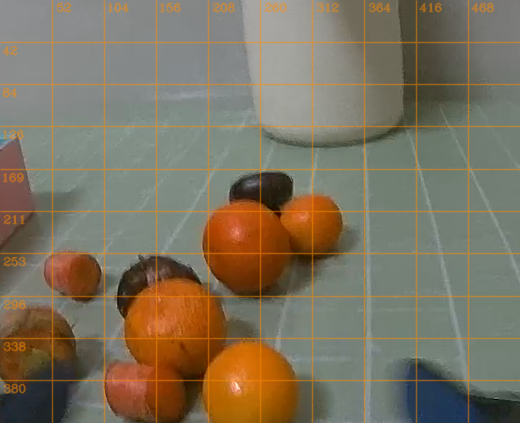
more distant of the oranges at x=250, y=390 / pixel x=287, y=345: Pixel x=287, y=345
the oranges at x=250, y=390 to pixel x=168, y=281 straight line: 2.4 in
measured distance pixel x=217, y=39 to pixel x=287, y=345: 16.1 in
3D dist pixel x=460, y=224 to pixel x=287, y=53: 7.4 in
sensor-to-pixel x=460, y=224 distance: 11.5 in
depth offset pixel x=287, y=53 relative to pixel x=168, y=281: 7.7 in
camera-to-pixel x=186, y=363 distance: 7.4 in
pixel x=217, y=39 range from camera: 21.7 in
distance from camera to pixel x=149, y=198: 14.5 in
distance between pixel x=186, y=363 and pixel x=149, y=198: 7.8 in
